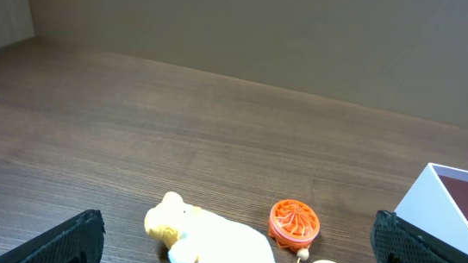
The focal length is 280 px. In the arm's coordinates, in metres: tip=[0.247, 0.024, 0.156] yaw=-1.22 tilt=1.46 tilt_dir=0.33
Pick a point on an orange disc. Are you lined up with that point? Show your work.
Orange disc: at (295, 222)
Going straight down, the gripper lands: below the image
Error right in the image ~ 0.084 m
Error up in the image ~ 0.125 m
Image right, in the arm's axes = (cos(yaw), sin(yaw)) = (cos(-1.22), sin(-1.22)) = (0.344, -0.939)
Image up, in the arm's axes = (-sin(yaw), cos(yaw)) = (0.939, 0.344)
Move = error right * image right + error up * image up = 0.084 * (0.344, -0.939) + 0.125 * (0.939, 0.344) = (0.146, -0.036) m
Goal = tip + move = (0.247, 0.024) + (0.146, -0.036) = (0.393, -0.012) m
Length of the move = sqrt(0.146**2 + (-0.036)**2) = 0.150 m
Lined up (within 0.02 m)? 0.150 >= 0.02, so no
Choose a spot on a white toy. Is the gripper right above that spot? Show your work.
White toy: at (213, 245)
Going straight down, the gripper lands: below the image
Error right in the image ~ 0.000 m
Error up in the image ~ 0.061 m
Image right, in the arm's axes = (cos(yaw), sin(yaw)) = (cos(-1.22), sin(-1.22)) = (0.344, -0.939)
Image up, in the arm's axes = (-sin(yaw), cos(yaw)) = (0.939, 0.344)
Move = error right * image right + error up * image up = 0.000 * (0.344, -0.939) + 0.061 * (0.939, 0.344) = (0.057, 0.021) m
Goal = tip + move = (0.247, 0.024) + (0.057, 0.021) = (0.304, 0.045) m
Length of the move = sqrt(0.057**2 + 0.021**2) = 0.061 m
Lined up (within 0.02 m)? 0.061 >= 0.02, so no
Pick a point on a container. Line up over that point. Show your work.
Container: at (446, 215)
Going straight down, the gripper lands: below the image
Error right in the image ~ 0.207 m
Error up in the image ~ 0.106 m
Image right, in the arm's axes = (cos(yaw), sin(yaw)) = (cos(-1.22), sin(-1.22)) = (0.344, -0.939)
Image up, in the arm's axes = (-sin(yaw), cos(yaw)) = (0.939, 0.344)
Move = error right * image right + error up * image up = 0.207 * (0.344, -0.939) + 0.106 * (0.939, 0.344) = (0.171, -0.158) m
Goal = tip + move = (0.247, 0.024) + (0.171, -0.158) = (0.418, -0.134) m
Length of the move = sqrt(0.171**2 + (-0.158)**2) = 0.233 m
Lined up already (within 0.02 m)? 0.233 >= 0.02, so no
